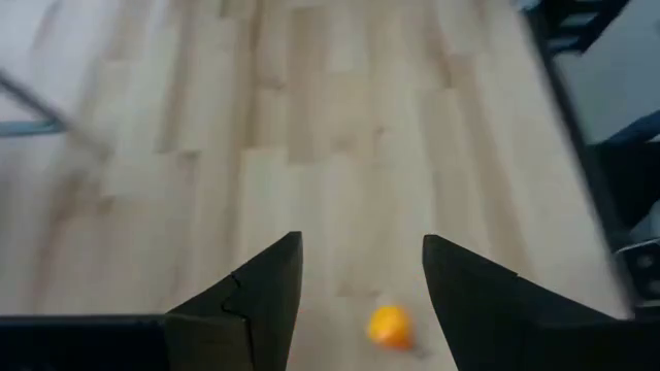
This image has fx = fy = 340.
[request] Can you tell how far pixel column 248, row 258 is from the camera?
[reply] Roughly 0.286 m from the viewpoint.
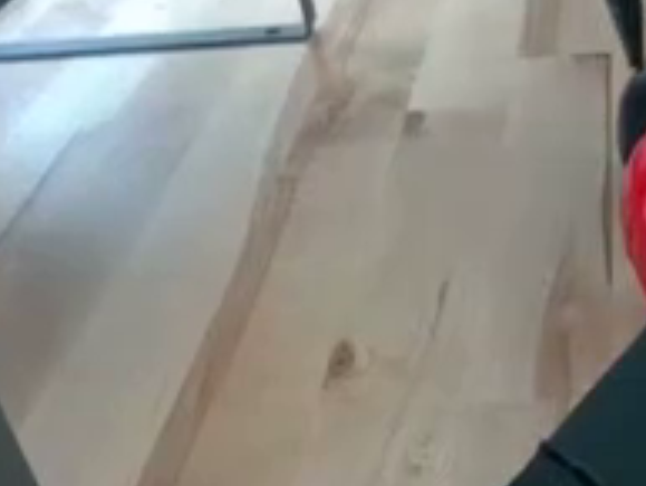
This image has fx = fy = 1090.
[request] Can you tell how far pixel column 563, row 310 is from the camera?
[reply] Roughly 0.367 m from the viewpoint.
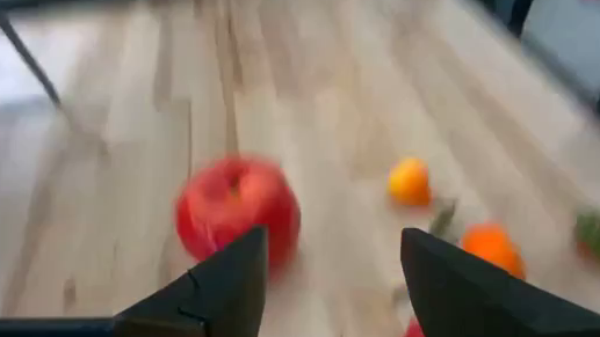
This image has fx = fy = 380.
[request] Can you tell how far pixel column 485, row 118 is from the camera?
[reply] Roughly 0.349 m from the viewpoint.
